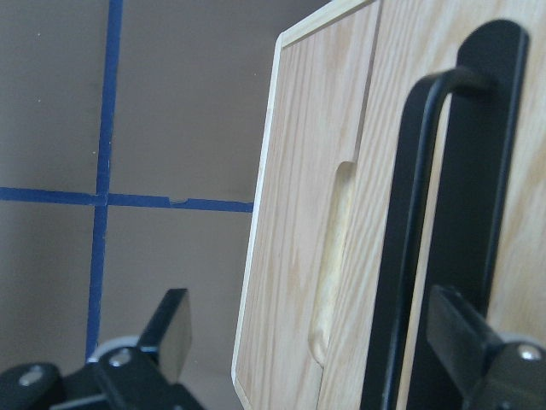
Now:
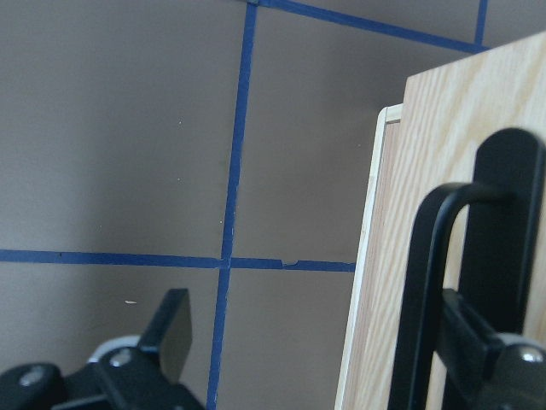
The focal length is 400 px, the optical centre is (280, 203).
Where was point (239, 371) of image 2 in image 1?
[123, 319]
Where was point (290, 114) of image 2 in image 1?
[174, 33]
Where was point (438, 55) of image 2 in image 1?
out of view
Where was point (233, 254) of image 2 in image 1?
[110, 190]
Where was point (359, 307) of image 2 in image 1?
[254, 248]
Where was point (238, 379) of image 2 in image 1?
[122, 327]
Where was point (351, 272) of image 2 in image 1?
[249, 212]
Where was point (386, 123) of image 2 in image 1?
[282, 49]
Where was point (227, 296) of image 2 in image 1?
[105, 237]
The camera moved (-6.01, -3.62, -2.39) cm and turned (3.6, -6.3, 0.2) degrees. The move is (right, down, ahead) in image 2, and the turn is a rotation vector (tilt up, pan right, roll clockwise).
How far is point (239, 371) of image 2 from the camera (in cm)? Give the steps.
Same point in image 1: (123, 319)
Lens distortion: small
With the camera's turn undone = (123, 319) rotated by (-3.6, 6.3, -0.2) degrees = (170, 343)
Disparity in x = 170 - 239 = -69 px
Pixels from centre = 170 - 280 = -110 px
Depth = (focal length * move right - pixels from centre * move ahead) / disparity = (400 * (-6.01) - (-110) * (-2.39)) / (-69) = (-2404 - 262.9) / (-69) = -2666.9 / (-69) = 38.7 cm
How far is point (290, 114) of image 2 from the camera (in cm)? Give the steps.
Same point in image 1: (174, 33)
Lens distortion: small
With the camera's turn undone = (174, 33) rotated by (-3.6, 6.3, -0.2) degrees = (221, 66)
Disparity in x = 221 - 290 = -69 px
Pixels from centre = 221 - 280 = -59 px
Depth = (focal length * move right - pixels from centre * move ahead) / disparity = (400 * (-6.01) - (-59) * (-2.39)) / (-69) = (-2404 - 141.01) / (-69) = -2545.01 / (-69) = 36.9 cm
